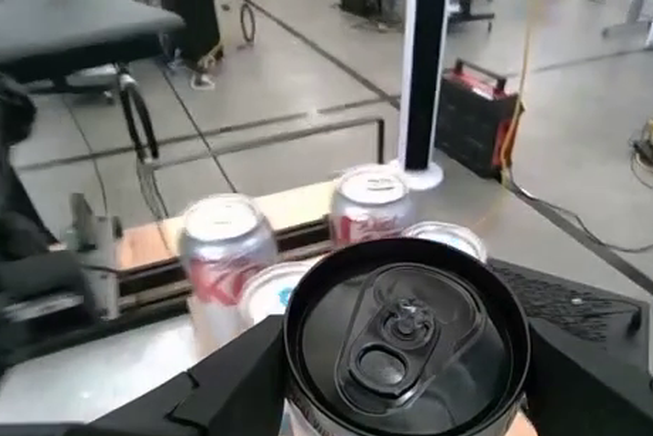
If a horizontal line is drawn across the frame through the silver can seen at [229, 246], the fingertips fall below it.
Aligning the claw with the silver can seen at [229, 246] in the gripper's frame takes 98mm to the left and 44mm down.
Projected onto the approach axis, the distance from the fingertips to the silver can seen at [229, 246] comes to 190mm.
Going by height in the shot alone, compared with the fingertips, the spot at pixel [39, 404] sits lower.
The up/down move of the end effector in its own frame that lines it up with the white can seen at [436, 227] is 29mm down.
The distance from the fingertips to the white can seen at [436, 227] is 186mm.
